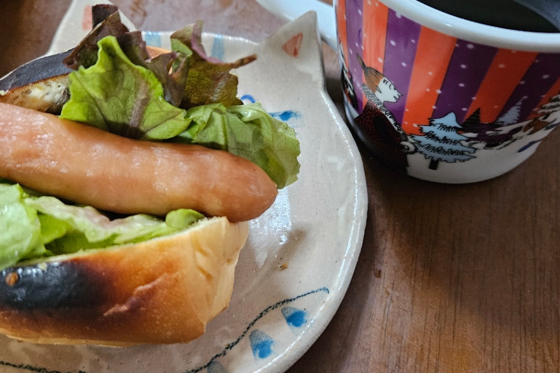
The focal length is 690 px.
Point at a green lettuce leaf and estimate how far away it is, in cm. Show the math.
Position in the image: (162, 120)
Opposite edges: (71, 73), (297, 145)
Span in pixels = sqrt((297 - 71)^2 + (145 - 73)^2) = 237 px
Physical span ≈ 8.4 cm
Depth = focal length * physical span / span in pixels = 690 * 8.4 / 237 = 24.5 cm
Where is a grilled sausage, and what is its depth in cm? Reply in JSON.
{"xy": [103, 163], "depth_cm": 22.4}
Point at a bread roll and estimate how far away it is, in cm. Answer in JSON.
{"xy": [112, 291], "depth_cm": 21.3}
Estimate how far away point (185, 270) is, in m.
0.216
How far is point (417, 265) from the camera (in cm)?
26.2
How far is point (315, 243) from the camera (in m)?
0.256
